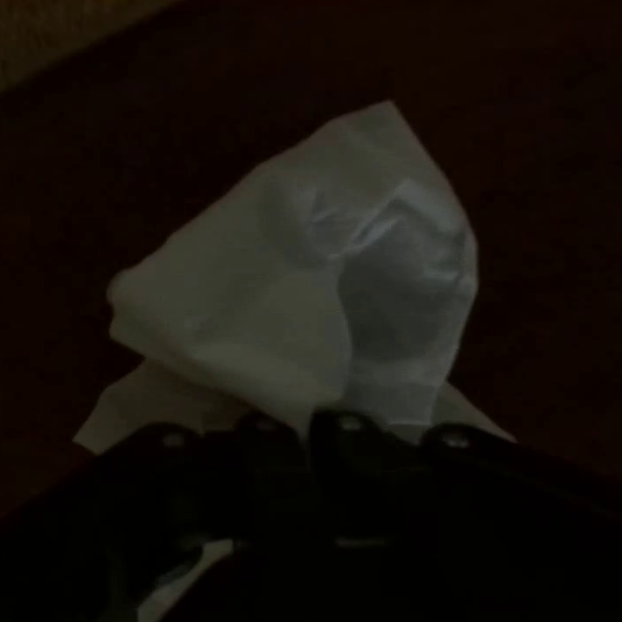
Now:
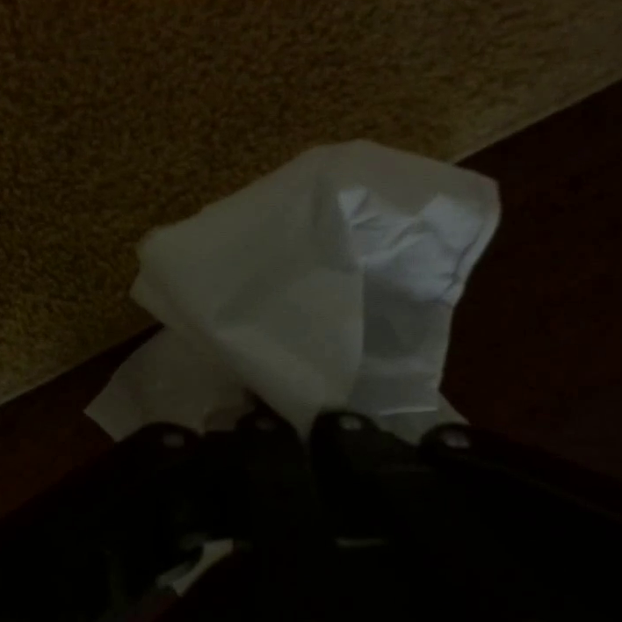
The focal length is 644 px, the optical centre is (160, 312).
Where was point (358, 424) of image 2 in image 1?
on the gripper
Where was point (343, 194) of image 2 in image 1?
moved
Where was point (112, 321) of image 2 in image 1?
[4, 45]
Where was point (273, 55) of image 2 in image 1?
out of view
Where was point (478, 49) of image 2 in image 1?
out of view
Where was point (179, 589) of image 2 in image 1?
on the gripper
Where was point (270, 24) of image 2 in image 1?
out of view
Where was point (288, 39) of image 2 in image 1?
out of view
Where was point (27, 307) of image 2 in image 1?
out of view
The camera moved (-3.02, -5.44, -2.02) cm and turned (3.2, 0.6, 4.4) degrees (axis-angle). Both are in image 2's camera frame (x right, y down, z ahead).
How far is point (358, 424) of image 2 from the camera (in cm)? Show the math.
In image 1: it moves with the camera, so can't triangulate
Depth by eye ~ 12.7 cm
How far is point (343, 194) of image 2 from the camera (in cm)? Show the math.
In image 1: it moved, so can't triangulate
Depth by eye ~ 13.6 cm
